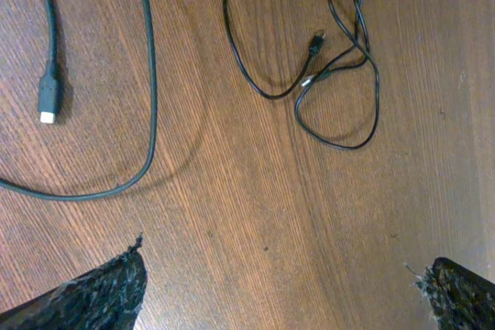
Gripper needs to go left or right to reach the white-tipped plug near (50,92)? left
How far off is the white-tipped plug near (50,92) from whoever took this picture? 0.197 m
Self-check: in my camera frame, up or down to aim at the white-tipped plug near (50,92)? up
